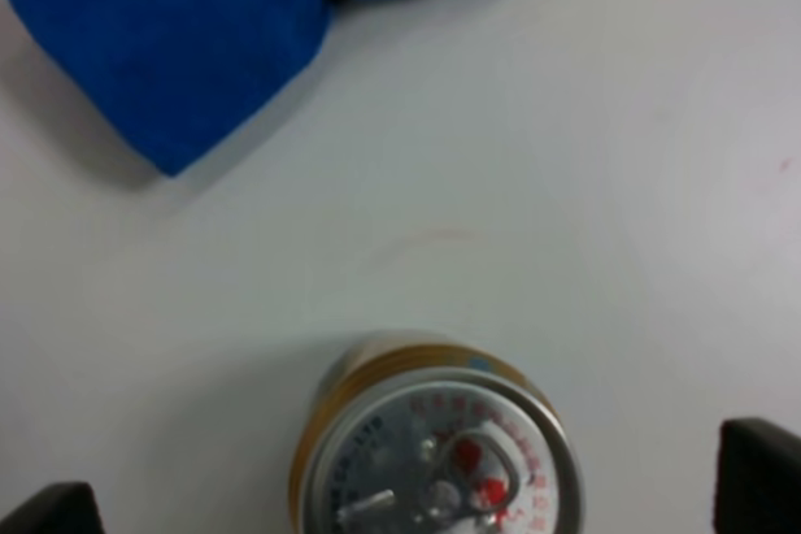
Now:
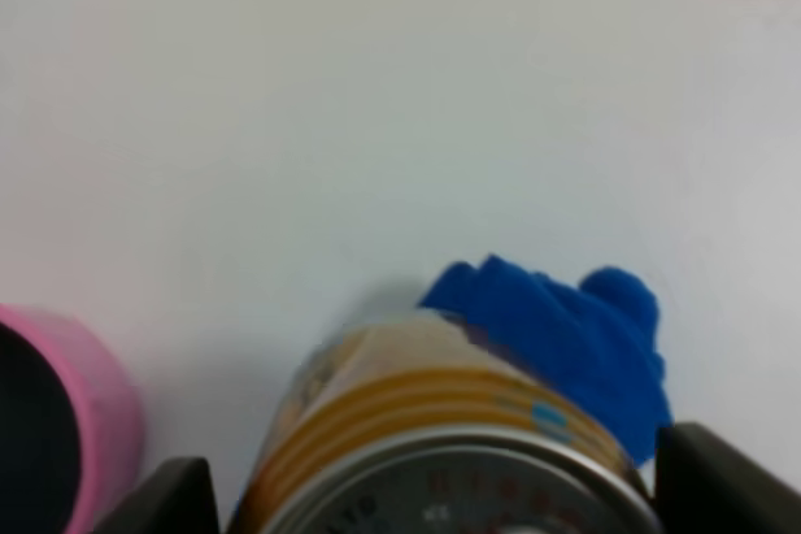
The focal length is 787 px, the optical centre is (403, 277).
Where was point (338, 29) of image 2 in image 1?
out of view
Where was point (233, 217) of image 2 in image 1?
out of view
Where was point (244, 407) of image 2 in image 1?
out of view
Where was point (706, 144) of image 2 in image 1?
out of view
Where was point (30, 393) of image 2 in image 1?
out of view
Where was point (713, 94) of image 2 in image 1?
out of view
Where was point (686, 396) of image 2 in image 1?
out of view
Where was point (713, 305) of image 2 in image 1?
out of view
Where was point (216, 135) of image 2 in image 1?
out of view
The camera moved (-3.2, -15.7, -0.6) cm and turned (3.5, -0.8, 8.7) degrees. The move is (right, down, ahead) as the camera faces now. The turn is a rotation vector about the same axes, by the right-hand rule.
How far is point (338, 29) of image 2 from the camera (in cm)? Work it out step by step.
Same point in image 1: out of view, so can't triangulate
Depth by eye: about 26.8 cm
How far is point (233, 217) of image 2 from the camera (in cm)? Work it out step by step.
Same point in image 1: out of view, so can't triangulate
Depth by eye: about 26.1 cm
